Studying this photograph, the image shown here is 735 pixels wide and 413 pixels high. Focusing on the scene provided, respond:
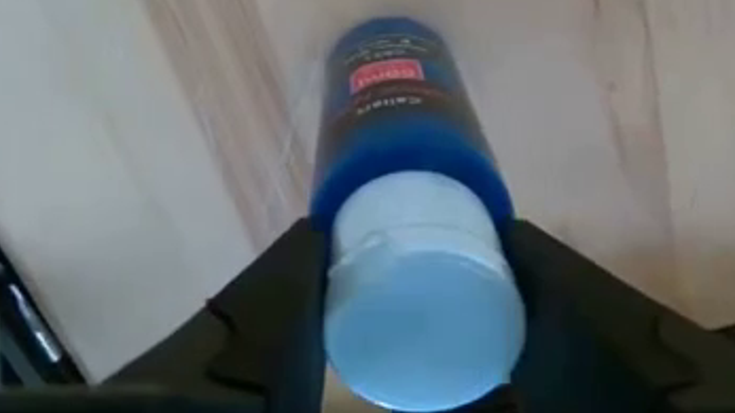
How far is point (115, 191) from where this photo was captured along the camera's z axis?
0.622ft

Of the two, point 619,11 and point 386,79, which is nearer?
point 386,79

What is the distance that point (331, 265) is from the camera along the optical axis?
93 millimetres

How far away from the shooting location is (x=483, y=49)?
0.568 feet

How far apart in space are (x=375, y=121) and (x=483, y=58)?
0.073 metres

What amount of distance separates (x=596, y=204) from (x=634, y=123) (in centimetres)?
2.6

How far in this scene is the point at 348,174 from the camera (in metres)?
0.106

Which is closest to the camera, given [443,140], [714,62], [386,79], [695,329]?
[695,329]

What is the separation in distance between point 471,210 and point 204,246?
0.121m

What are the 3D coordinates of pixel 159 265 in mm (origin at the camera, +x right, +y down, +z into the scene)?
(-61, 17, 203)

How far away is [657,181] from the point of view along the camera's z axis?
19.6 cm

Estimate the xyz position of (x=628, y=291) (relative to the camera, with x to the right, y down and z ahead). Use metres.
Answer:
(0.030, 0.010, 0.082)

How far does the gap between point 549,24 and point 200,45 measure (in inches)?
3.47

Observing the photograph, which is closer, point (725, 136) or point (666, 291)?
point (725, 136)

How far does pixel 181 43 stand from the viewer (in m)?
0.168

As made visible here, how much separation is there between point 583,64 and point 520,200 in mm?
42

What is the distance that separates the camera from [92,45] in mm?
168

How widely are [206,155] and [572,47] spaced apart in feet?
0.330

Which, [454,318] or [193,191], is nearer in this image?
[454,318]

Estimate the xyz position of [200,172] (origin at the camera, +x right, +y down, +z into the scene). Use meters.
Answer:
(-0.046, -0.010, 0.188)

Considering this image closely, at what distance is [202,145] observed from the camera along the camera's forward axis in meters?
0.183

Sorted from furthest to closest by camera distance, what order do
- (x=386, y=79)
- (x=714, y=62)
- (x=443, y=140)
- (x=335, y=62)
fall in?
(x=714, y=62) > (x=335, y=62) > (x=386, y=79) > (x=443, y=140)

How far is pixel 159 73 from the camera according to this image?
0.565 ft
